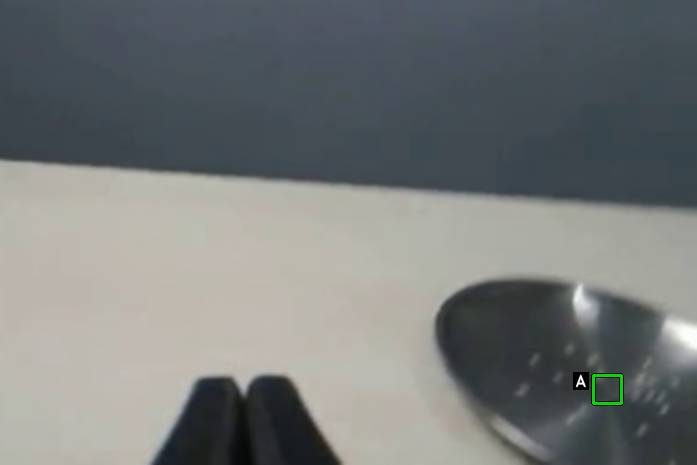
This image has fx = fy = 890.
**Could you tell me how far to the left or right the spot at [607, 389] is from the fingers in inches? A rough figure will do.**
8 inches to the right

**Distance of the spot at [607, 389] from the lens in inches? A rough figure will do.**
20 inches

